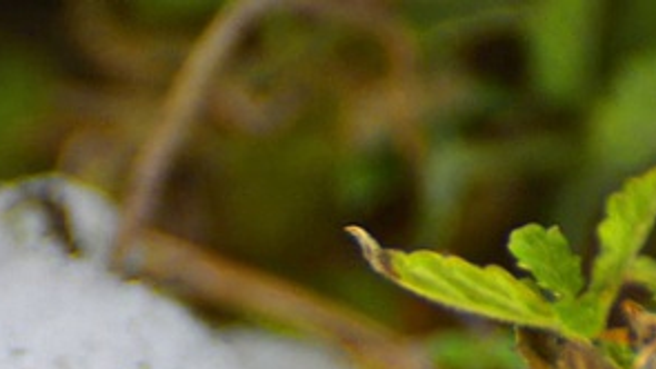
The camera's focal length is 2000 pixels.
(1) How far does the green leaf at (461, 285) sit from the green plant shoot at (592, 358)?
Options: 0.04 metres | 0.02 metres
Solution: 0.02 metres
(2) Tell me how far into the scene the green plant shoot at (592, 358) sits, measured from the camera.
Options: 0.47 metres | 0.22 metres
Solution: 0.22 metres
(3) How far is the green leaf at (461, 285) from me, looking through this camera?
Options: 0.43 metres | 0.80 metres | 0.12 metres | 0.23 metres
Solution: 0.23 metres
